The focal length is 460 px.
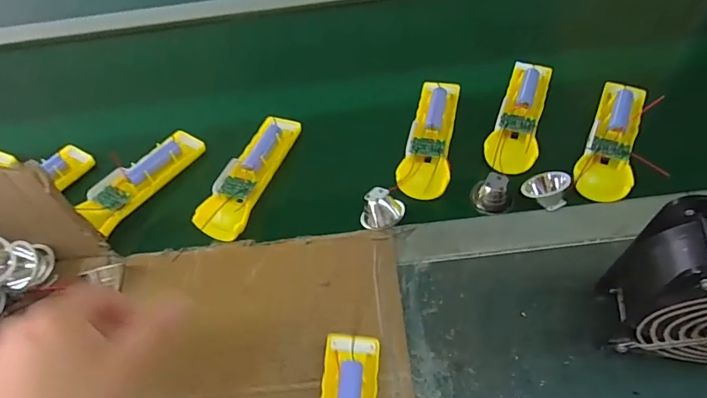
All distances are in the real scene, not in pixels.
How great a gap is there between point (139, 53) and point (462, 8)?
0.502 m

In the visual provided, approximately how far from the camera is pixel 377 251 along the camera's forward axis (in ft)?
1.371

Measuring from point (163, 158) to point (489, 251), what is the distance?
1.133ft

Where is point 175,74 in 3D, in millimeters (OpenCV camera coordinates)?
(-291, -202, 761)

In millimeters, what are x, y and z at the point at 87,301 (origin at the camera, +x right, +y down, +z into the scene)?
(-160, 62, 274)

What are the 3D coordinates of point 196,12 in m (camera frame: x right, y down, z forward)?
(-0.243, -0.287, 0.722)

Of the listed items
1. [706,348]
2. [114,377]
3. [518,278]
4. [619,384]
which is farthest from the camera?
[518,278]

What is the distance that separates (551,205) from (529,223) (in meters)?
0.027

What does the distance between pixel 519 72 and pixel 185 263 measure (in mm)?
396

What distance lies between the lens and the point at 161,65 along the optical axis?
75.3 cm

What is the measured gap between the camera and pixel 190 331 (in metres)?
0.391

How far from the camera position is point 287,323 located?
1.294 ft

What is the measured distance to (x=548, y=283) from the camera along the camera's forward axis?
395mm

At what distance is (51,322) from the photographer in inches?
9.92

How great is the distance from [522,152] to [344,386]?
274 mm

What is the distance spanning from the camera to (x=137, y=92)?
0.763m

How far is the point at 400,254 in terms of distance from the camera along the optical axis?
1.370 ft

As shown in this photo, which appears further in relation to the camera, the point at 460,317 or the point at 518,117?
the point at 518,117

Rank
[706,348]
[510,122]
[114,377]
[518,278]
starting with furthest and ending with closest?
[510,122], [518,278], [706,348], [114,377]

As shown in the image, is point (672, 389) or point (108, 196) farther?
point (108, 196)

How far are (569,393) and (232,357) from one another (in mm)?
271

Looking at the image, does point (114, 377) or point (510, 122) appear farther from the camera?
point (510, 122)

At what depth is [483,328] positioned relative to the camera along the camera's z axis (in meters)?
0.382
